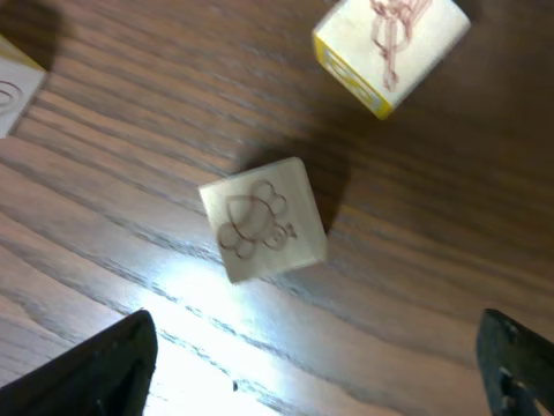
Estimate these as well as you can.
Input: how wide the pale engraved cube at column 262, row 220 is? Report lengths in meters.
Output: ~0.031 m
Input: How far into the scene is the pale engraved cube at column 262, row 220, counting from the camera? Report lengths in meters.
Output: ~0.107 m
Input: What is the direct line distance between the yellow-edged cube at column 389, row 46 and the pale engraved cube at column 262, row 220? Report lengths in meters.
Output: ~0.059 m
